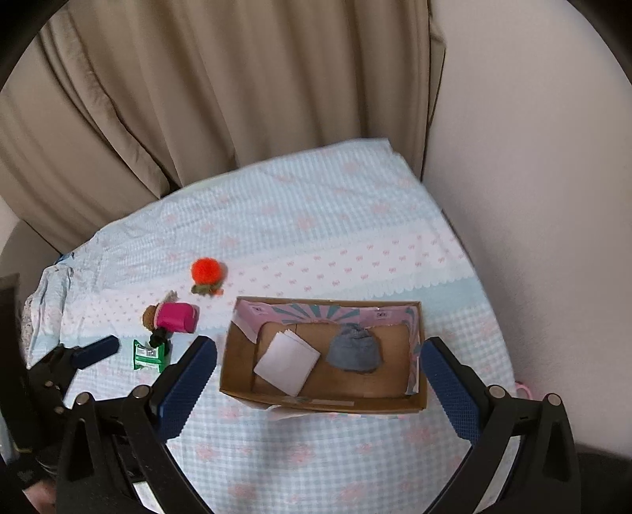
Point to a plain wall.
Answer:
(533,178)

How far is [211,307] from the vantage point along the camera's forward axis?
529 mm

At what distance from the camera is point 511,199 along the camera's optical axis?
1.386 feet

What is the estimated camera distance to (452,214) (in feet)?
2.317

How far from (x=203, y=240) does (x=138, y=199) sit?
1.699ft

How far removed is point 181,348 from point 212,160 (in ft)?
2.195

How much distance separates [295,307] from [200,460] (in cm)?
40.1

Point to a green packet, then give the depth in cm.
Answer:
(147,356), 44.9 cm

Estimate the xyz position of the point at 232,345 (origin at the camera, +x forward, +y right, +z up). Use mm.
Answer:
(381, -141, -132)

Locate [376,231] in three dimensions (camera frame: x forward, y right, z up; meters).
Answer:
(0.555, 0.143, 0.084)

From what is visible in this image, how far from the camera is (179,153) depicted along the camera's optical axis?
0.694 meters

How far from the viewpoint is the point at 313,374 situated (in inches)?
16.28

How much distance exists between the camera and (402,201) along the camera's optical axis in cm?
59.1

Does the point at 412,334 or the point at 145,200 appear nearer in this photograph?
the point at 412,334

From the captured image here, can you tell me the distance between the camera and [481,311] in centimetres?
41.7

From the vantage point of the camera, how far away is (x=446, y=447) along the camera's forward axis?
0.963 ft

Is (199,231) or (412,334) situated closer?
(412,334)

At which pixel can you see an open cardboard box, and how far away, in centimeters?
(316, 404), 30.7 centimeters

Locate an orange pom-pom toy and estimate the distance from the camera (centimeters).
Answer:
(208,271), 52.2 centimeters

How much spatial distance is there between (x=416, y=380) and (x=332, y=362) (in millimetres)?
142

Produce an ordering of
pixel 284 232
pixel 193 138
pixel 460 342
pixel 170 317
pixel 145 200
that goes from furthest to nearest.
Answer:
pixel 145 200 > pixel 193 138 > pixel 284 232 > pixel 170 317 > pixel 460 342
